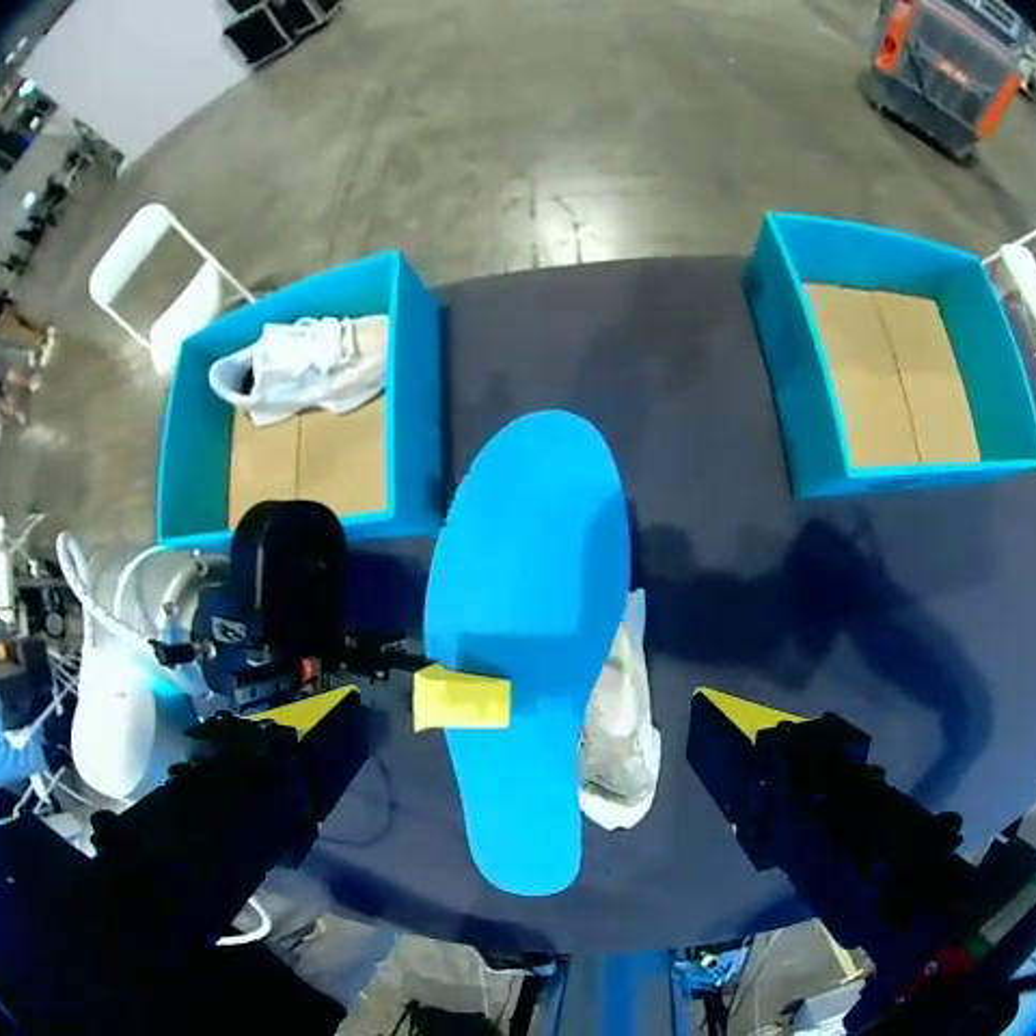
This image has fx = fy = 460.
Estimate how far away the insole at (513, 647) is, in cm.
20.1
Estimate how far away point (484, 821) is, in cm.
19.3
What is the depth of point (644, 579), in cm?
48.6
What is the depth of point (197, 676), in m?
0.21
